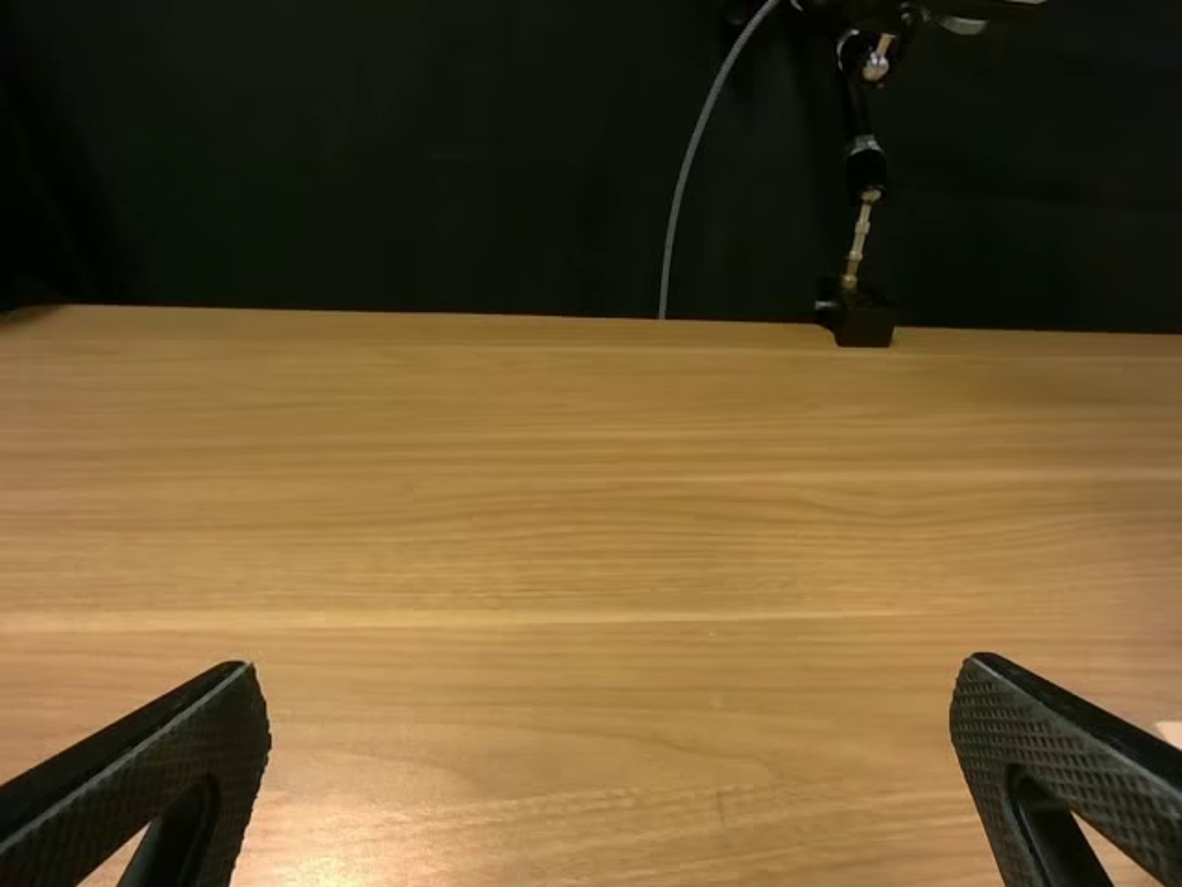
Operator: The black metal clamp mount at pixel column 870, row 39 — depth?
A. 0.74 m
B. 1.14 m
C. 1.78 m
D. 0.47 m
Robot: D. 0.47 m
